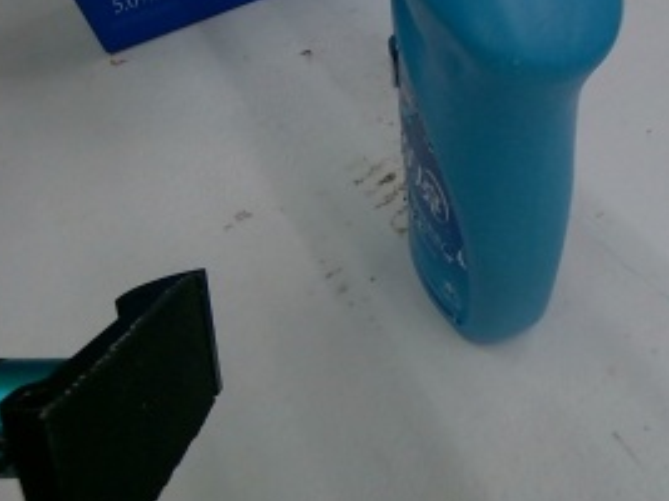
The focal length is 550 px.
Q: distance between the bottle at (497, 154) and the surface at (655, 499)?
~14.3 cm

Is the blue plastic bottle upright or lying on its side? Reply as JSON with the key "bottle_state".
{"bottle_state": "upright"}

Which is at a greater distance from the camera, the surface at (434, 409) or the bottle at (497, 154)?
the surface at (434, 409)

So how far away from us is the surface at (442, 31) in this picture?
~12.6 cm

What is the depth value of the surface at (201, 106)?
~36.0 cm

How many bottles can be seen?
Just one bottle

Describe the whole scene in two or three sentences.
A blue plastic bottle with a darker label stands on a pale, scuffed surface with brownish marks on it. The corner of a dark blue item with white print shows at the top left. A black gripper part with a bit of teal beside it comes in at the lower left.

